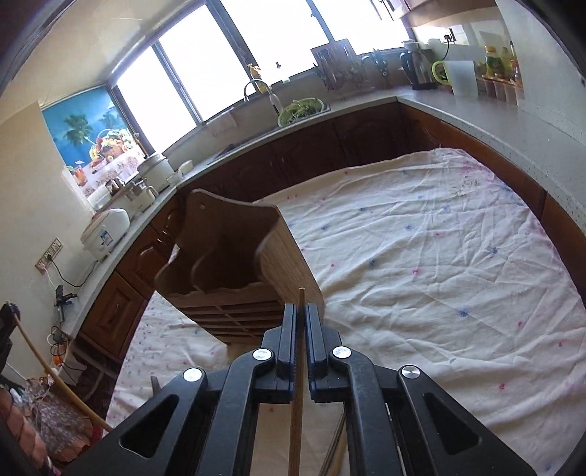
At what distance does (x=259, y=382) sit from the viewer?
0.07m

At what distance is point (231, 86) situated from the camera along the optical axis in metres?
1.44

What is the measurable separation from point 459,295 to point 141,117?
2.63 m

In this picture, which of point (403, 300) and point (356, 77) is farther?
point (356, 77)

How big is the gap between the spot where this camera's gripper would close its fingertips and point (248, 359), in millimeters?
56

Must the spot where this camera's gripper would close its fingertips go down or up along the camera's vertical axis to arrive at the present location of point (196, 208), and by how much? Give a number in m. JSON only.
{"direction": "up", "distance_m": 0.079}

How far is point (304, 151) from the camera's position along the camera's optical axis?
3.626 feet

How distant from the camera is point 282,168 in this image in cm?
118.2

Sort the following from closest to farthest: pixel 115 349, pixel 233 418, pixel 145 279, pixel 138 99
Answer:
pixel 233 418, pixel 115 349, pixel 145 279, pixel 138 99

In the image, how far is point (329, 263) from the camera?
31.8cm

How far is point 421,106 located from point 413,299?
75.7 cm

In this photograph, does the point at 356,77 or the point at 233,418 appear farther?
the point at 356,77

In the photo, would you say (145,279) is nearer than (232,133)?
Yes

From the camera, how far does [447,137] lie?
518 millimetres

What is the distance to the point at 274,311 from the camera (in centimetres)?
19.3

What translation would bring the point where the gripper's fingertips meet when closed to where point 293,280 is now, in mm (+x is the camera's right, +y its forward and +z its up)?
(-5, 70, 11)

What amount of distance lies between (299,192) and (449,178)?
12.10 inches

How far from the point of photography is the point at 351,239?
333 millimetres

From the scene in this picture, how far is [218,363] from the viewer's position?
0.868 ft

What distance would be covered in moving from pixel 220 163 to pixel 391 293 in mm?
1222

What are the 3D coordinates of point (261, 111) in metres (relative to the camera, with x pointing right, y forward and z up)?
(-0.264, 1.408, 1.024)

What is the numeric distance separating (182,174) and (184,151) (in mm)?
383

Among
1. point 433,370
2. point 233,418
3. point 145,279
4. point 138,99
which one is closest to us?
point 233,418

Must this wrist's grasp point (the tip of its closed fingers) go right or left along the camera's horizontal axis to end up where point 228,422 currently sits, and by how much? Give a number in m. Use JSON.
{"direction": "left", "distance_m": 0.021}

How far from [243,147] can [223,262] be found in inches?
42.98

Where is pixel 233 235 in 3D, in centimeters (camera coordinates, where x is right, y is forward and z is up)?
(-6.3, 21.6, 1.5)

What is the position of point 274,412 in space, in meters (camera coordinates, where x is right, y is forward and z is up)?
(-0.024, 0.192, -0.170)
